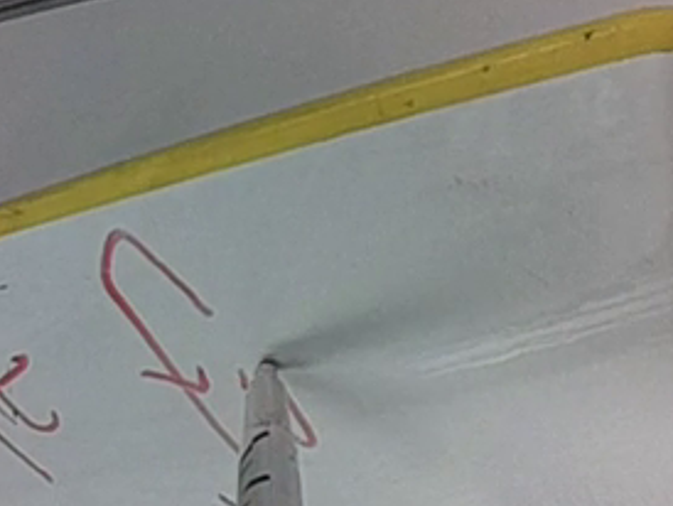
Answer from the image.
Between the surface at (x=60, y=47) and the surface at (x=450, y=190), the one lying at greater depth is the surface at (x=60, y=47).
Depth-wise, the surface at (x=124, y=126) exceeds the surface at (x=598, y=350) by 367 millimetres.
Taking depth into account, the surface at (x=450, y=190) and the surface at (x=97, y=374) are 96 millimetres apart.
